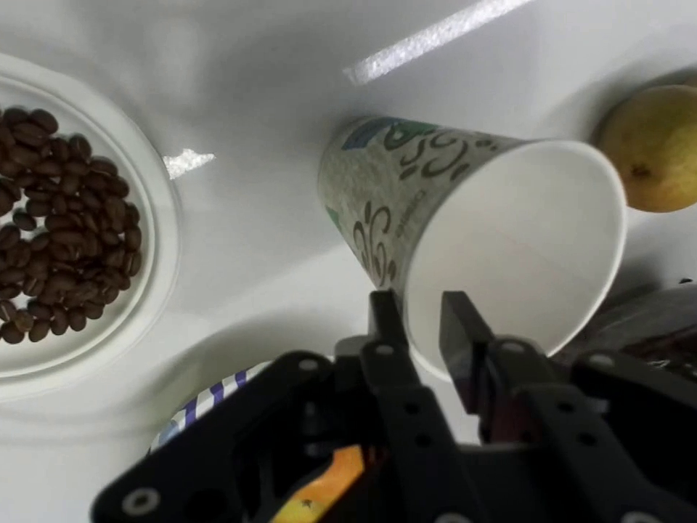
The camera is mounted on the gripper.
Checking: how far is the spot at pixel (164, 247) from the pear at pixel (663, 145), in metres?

about 0.244 m

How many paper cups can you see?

There is one paper cup.

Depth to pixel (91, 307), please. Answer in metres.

about 0.234 m

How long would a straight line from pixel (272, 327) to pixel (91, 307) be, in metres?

about 0.092 m

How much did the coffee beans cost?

I can't tell from the photo.

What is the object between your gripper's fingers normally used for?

It is normally used for holding drinks.

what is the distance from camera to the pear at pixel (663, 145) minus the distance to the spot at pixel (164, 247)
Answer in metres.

about 0.037 m

